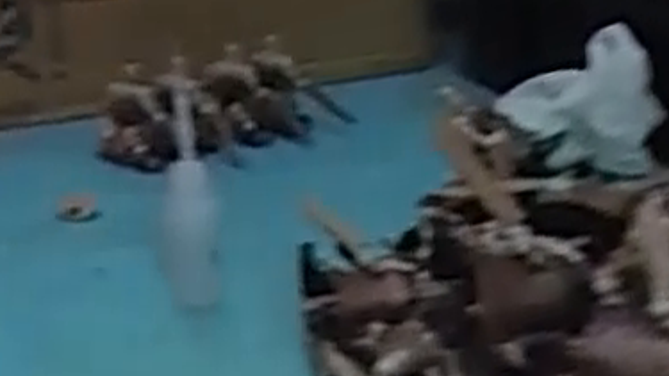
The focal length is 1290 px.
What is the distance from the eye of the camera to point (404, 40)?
3.262ft

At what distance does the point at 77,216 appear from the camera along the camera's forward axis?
69.2 centimetres

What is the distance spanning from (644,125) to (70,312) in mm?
308

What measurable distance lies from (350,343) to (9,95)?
0.408m

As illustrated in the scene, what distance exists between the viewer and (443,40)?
90.2 centimetres

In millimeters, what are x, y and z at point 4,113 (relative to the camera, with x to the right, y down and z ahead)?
(-215, -48, 829)

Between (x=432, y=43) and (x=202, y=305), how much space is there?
1.265ft

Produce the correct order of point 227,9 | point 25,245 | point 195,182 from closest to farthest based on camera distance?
point 195,182, point 25,245, point 227,9

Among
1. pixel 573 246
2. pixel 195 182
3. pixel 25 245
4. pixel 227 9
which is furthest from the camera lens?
pixel 227 9

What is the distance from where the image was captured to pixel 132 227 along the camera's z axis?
0.659m

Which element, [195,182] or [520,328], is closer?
[520,328]

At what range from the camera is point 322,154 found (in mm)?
783

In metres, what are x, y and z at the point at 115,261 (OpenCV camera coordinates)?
(-0.110, 0.037, 0.647)

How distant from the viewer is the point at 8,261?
2.221 ft

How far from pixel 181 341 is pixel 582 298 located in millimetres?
264

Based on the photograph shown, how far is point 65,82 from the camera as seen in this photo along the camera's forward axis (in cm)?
82.6

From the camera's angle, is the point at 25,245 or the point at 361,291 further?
the point at 25,245

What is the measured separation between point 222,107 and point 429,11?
0.626 feet

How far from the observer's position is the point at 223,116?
30.83 inches

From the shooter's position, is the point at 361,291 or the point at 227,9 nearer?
the point at 361,291

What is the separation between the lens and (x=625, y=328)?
0.374m

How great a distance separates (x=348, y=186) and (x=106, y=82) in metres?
0.163

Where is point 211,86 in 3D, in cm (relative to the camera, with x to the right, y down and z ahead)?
(-7.7, -6.3, 80.3)
